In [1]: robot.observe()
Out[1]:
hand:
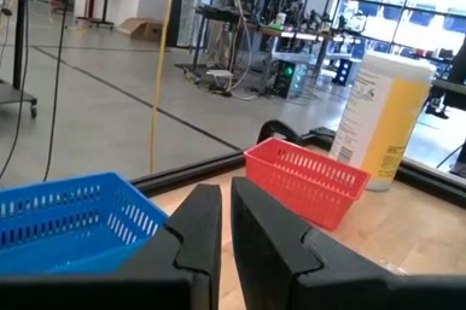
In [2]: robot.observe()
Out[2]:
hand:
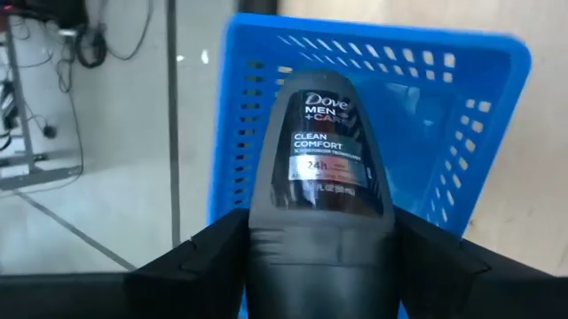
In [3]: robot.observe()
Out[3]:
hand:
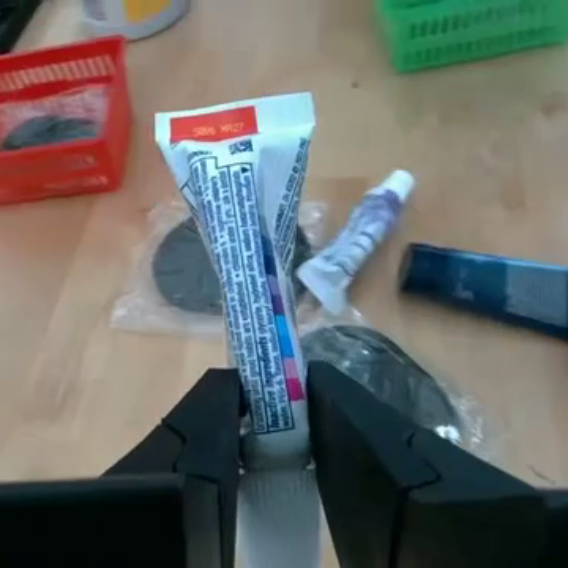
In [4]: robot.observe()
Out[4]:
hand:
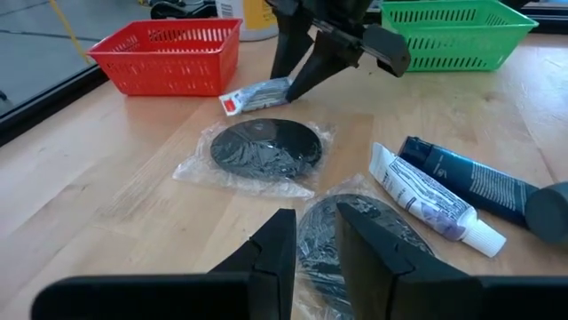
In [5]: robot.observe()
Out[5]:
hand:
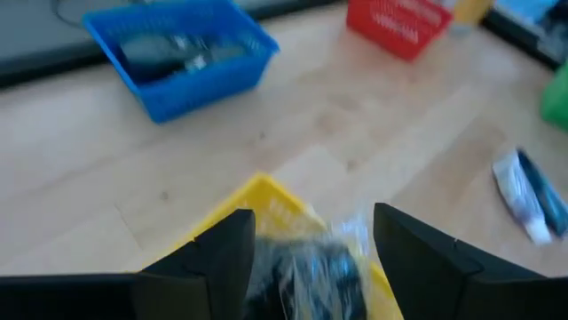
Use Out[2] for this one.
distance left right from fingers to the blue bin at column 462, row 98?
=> 64 millimetres to the right.
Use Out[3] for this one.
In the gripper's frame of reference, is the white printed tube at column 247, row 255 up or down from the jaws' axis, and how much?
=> 28 millimetres up.
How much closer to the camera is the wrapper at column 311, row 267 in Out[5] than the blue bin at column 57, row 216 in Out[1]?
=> 190 millimetres.
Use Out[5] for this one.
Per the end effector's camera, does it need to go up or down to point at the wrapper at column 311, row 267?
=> Down.
